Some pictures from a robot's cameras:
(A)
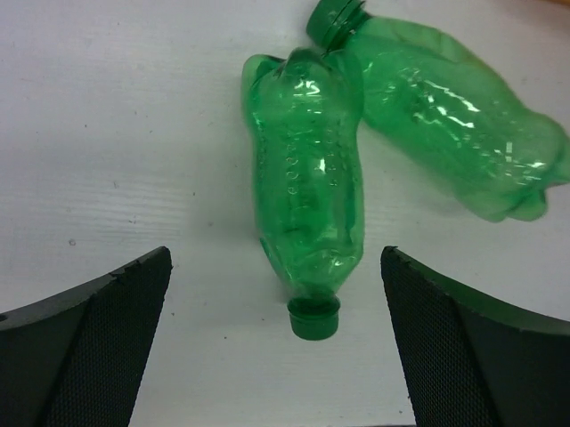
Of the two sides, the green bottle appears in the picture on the right.
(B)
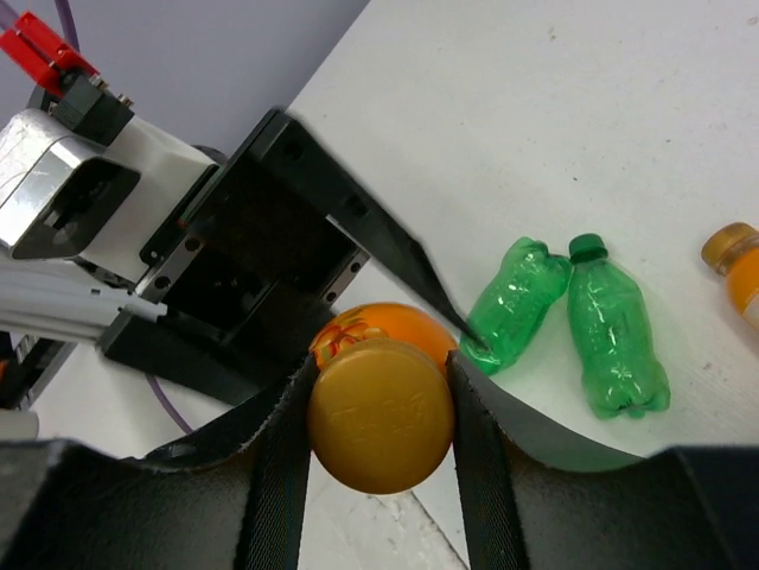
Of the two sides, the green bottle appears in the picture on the right.
